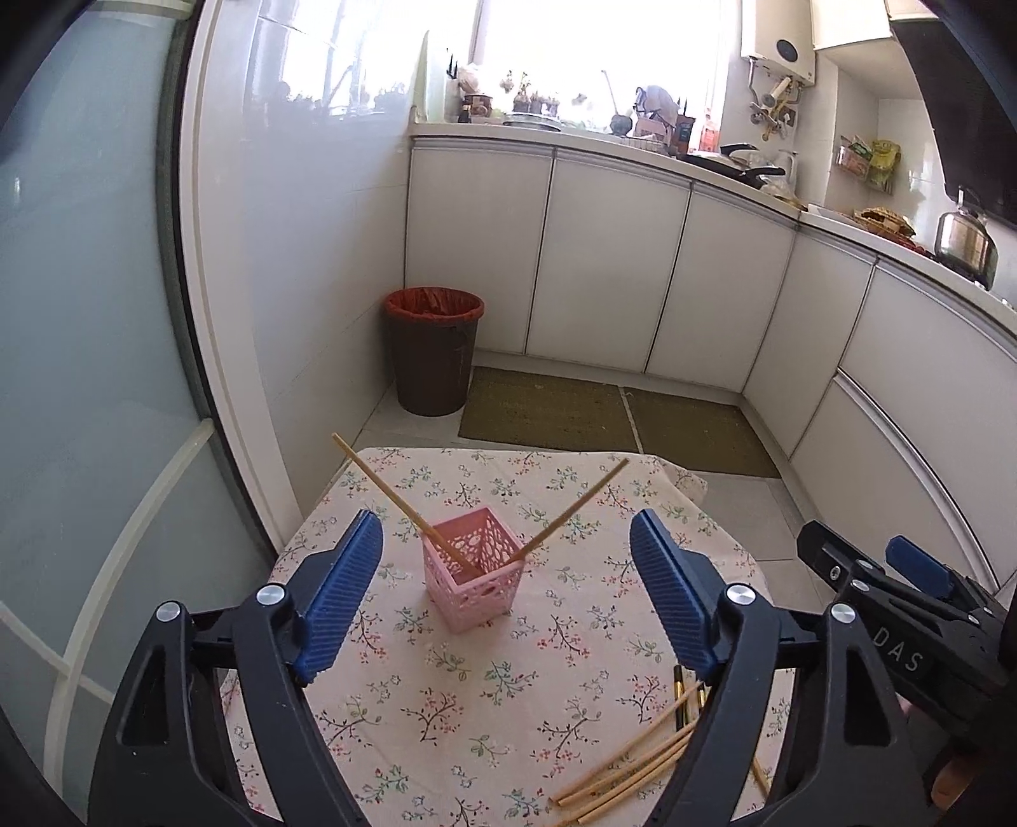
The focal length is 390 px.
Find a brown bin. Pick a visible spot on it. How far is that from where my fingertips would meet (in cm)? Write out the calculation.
Where the fingertips would meet: at (507, 518), depth: about 13.1 cm
Brown bin: at (429, 322), depth: about 89.3 cm
Ahead = object depth - fingertip depth = 89.3 - 13.1 = 76.2 cm
Right of the fingertips: about -18.6 cm
Down from the fingertips: about -25.4 cm
Total distance = sqrt(ahead^2 + right^2 + down^2) = sqrt(76.2^2 + (-18.6)^2 + (-25.4)^2) = 82.4 cm
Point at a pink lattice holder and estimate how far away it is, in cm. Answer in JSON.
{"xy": [464, 601], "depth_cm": 31.3}
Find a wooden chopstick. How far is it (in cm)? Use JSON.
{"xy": [418, 521], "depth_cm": 32.1}
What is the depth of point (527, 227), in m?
1.02
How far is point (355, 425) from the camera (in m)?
0.94
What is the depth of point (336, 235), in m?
0.66
